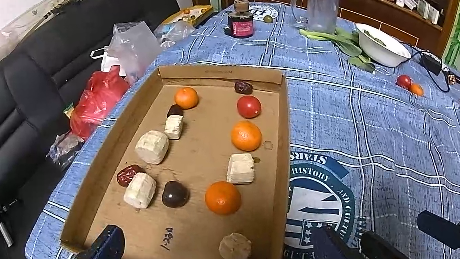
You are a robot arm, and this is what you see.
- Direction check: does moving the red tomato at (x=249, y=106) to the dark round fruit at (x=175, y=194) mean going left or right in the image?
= left
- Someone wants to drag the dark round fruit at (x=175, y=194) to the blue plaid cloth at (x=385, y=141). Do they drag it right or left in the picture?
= right
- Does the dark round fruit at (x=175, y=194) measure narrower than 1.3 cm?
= No
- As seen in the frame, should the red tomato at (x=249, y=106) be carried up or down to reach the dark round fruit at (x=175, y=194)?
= down
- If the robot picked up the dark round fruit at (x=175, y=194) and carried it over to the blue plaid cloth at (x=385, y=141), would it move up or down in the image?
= up
